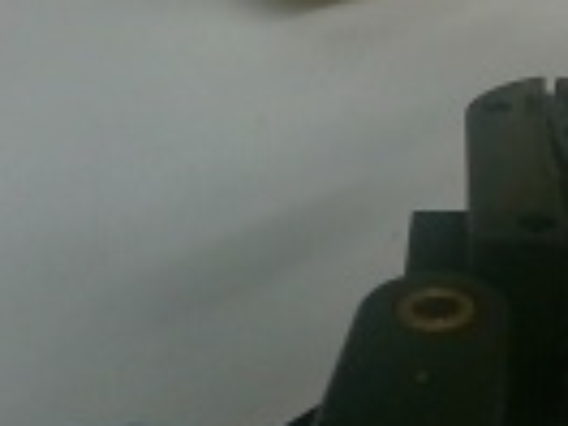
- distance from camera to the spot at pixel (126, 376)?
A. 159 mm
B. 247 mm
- A. 159 mm
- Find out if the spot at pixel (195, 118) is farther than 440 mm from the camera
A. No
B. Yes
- A. No
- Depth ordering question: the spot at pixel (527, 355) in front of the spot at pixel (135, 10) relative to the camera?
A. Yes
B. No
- A. Yes
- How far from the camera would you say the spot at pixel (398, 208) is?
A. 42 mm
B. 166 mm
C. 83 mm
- B. 166 mm
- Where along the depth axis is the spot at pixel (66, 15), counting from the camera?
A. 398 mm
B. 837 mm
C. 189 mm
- C. 189 mm
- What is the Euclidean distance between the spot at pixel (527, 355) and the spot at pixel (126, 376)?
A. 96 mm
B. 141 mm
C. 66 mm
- A. 96 mm
